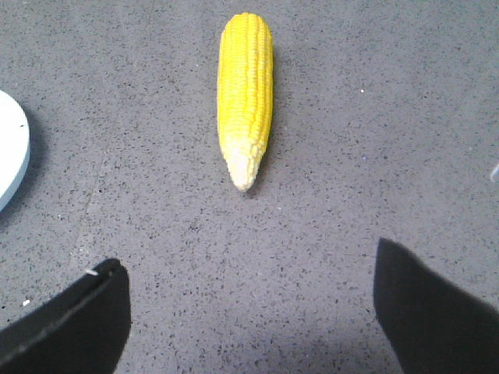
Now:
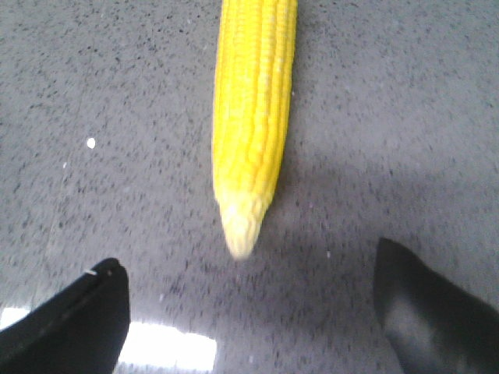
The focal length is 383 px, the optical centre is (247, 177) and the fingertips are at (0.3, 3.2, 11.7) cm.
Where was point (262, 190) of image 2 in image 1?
[256, 137]
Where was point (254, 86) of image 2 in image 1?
[245, 75]
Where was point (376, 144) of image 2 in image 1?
[342, 125]
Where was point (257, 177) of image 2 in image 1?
[252, 128]
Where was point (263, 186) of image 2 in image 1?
[258, 134]
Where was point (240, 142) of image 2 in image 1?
[238, 108]
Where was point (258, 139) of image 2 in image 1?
[251, 104]
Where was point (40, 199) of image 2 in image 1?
[84, 174]
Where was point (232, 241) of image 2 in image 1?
[237, 177]
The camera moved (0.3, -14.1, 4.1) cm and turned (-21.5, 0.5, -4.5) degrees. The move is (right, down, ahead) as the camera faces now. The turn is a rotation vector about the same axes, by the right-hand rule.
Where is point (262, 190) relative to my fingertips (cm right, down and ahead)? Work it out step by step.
In image 1: (256, 137)
Lens distortion: small
Corrected for the turn = (256, 137) rotated by (21.5, -0.5, 4.5) degrees = (263, -21)
Shift in y = -21 − 190 = -211 px
Pixels from centre = -21 − 177 = -198 px
Depth = (focal length × move down − pixels from centre × move ahead) / shift = (383 × (-14.1) − (-198) × 4.1) / (-211) = (-5400.3 − (-811.8)) / (-211) = -4588.5 / (-211) = 21.7 cm
Right of the camera = (x − centre x) × depth / focal length = (262 − 247) × 21.7 / 383 = 0.8 cm
Down from the camera = (y − centre y) × depth / focal length = (190 − 177) × 21.7 / 383 = 0.7 cm
From the fingertips = (right, down, depth) − fingertips = (0.8, 0.7, 21.7) − (0.3, 3.2, 11.7) = (0.5, -2.5, 10.0) cm
If I closed now, would that point be between the fingertips? no
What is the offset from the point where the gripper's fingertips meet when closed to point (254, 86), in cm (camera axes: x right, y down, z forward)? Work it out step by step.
In image 1: (245, 75)
Lens distortion: small
Corrected for the turn = (245, 75) rotated by (21.5, -0.5, 4.5) degrees = (257, -105)
Shift in y = -105 − 86 = -191 px
Pixels from centre = -105 − 177 = -282 px
Depth = (focal length × move down − pixels from centre × move ahead) / shift = (383 × (-14.1) − (-282) × 4.1) / (-191) = (-5400.3 − (-1156.2)) / (-191) = -4244.1 / (-191) = 22.2 cm
Right of the camera = (x − centre x) × depth / focal length = (254 − 247) × 22.2 / 383 = 0.4 cm
Down from the camera = (y − centre y) × depth / focal length = (86 − 177) × 22.2 / 383 = -5.3 cm
From the fingertips = (right, down, depth) − fingertips = (0.4, -5.3, 22.2) − (0.3, 3.2, 11.7) = (0.1, -8.5, 10.5) cm
If I closed now, would that point be between the fingertips? no
